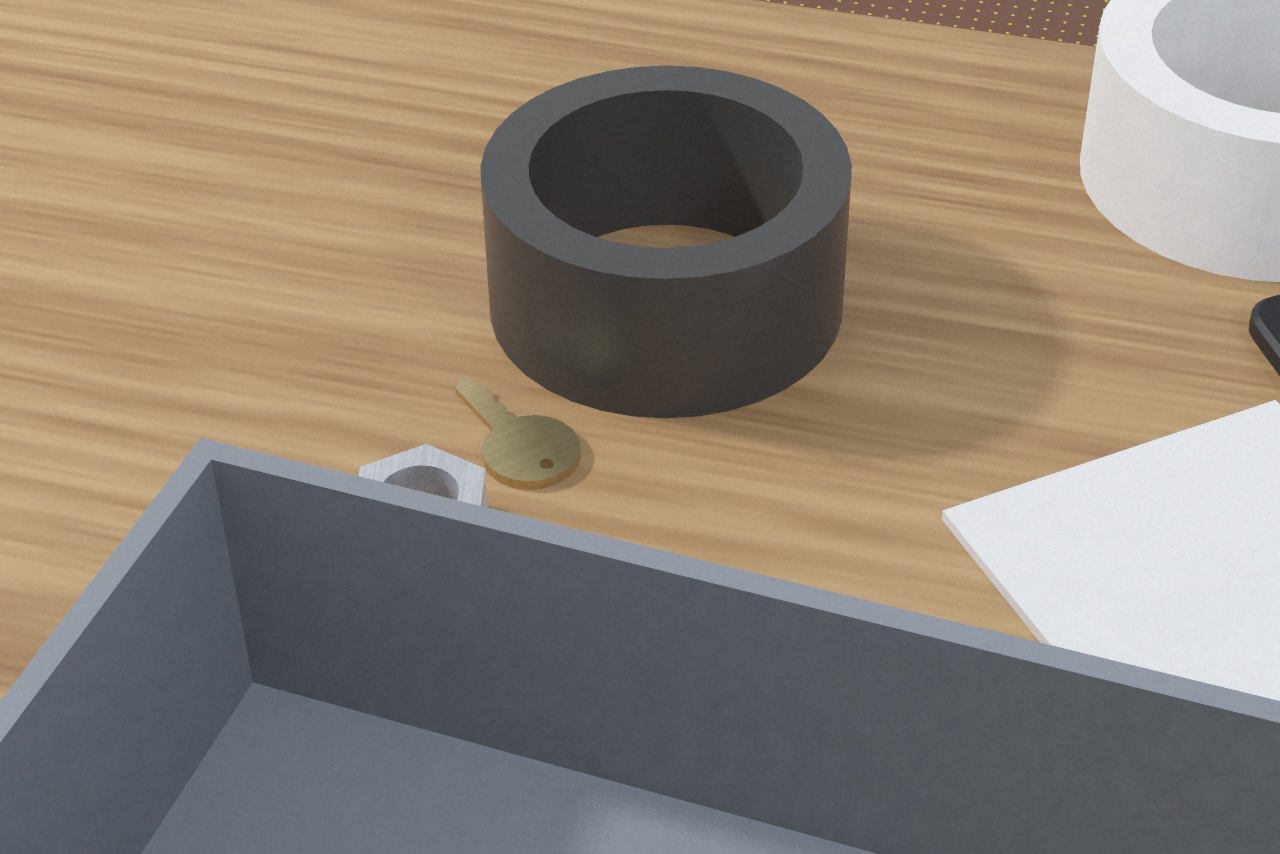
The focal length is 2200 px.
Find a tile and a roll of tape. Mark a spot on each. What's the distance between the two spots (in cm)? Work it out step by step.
Tile: at (1149, 553), depth ≈ 55.5 cm
Roll of tape: at (675, 299), depth ≈ 57.3 cm
Gap across the image ≈ 13.6 cm
Depth gap = 57.3 − 55.5 = 1.8 cm
Total distance = √(gap across the image² + depth gap²) = √(13.6² + 1.8²) = 13.7 cm
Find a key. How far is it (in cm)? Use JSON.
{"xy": [521, 442], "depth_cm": 58.8}
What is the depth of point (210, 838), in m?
0.490
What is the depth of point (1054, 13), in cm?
204.7
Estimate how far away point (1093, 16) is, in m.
2.042
